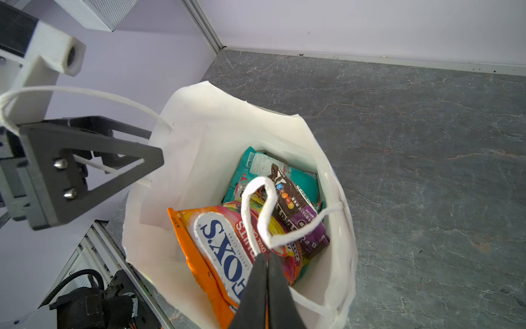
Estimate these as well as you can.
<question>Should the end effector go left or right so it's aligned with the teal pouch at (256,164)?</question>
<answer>Left</answer>
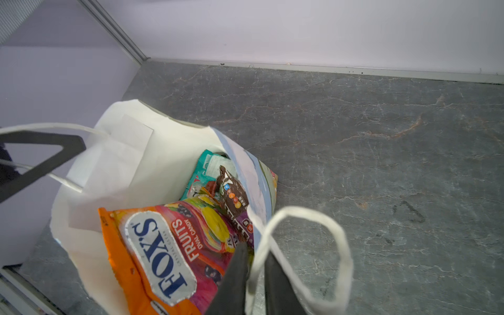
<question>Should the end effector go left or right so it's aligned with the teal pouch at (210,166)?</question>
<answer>Left</answer>
